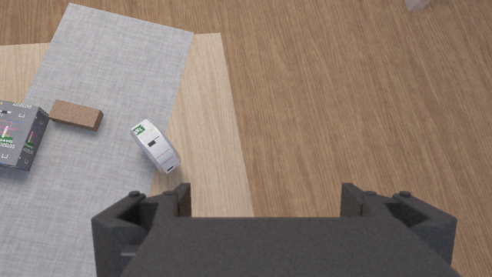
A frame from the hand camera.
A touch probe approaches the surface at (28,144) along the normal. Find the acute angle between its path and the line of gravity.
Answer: 89°
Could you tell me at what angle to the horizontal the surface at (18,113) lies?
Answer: 0°
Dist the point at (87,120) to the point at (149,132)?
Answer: 13.1 cm
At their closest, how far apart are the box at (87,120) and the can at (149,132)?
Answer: 6.6 cm
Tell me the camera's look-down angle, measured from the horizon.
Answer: 70°
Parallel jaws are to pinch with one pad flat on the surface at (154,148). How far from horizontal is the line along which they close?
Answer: 70°
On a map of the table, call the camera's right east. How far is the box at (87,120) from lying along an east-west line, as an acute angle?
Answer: 12°
